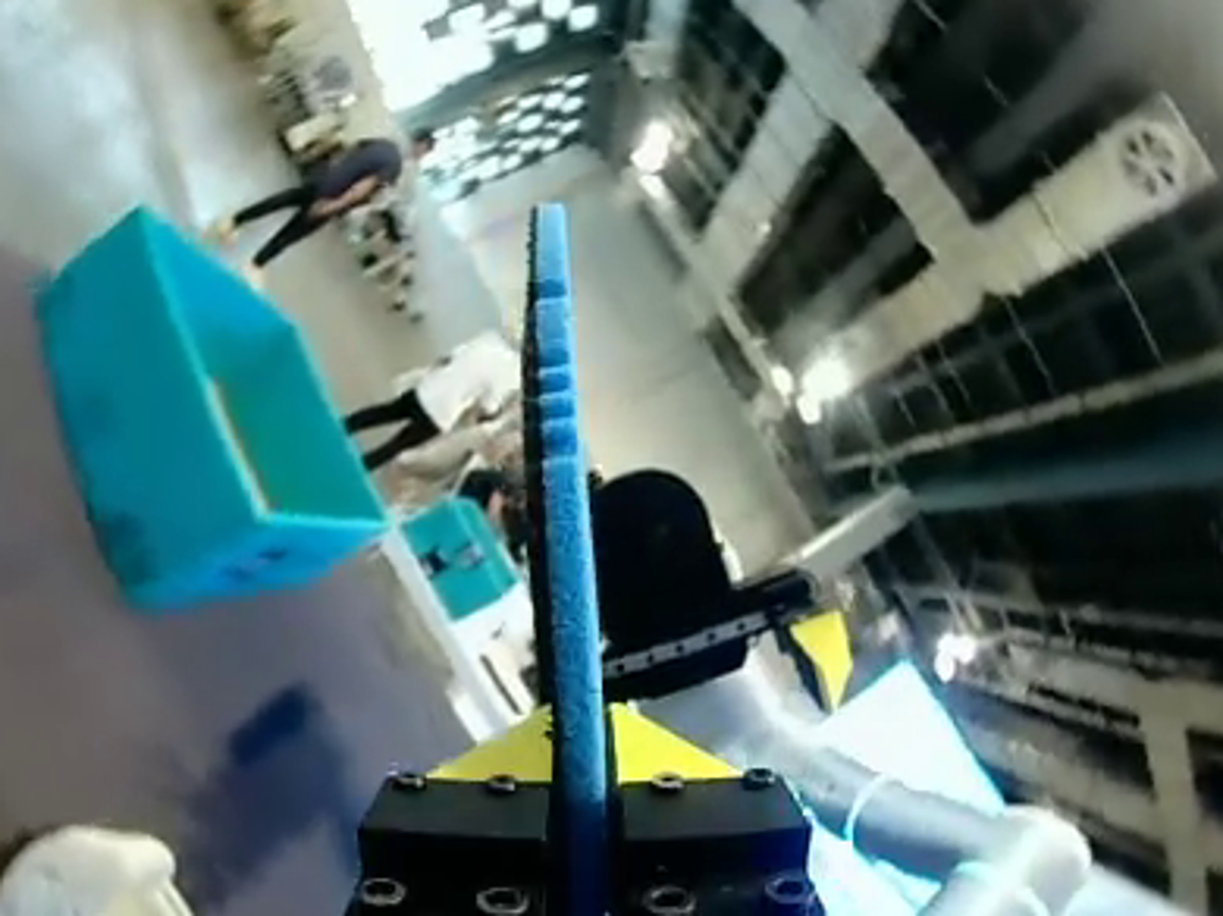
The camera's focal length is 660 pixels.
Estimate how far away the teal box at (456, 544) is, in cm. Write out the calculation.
True span ≈ 27.3 cm
Endpoints: (436, 507), (490, 603)
Span in the image = √((490 - 436)² + (603 - 507)²) = 110 px
Distance from the camera = focal length × true span / span in the image = 660 × 27.3 / 110 = 163.8 cm
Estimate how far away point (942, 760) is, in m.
1.809
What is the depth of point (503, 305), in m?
7.457
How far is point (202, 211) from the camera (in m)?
3.378
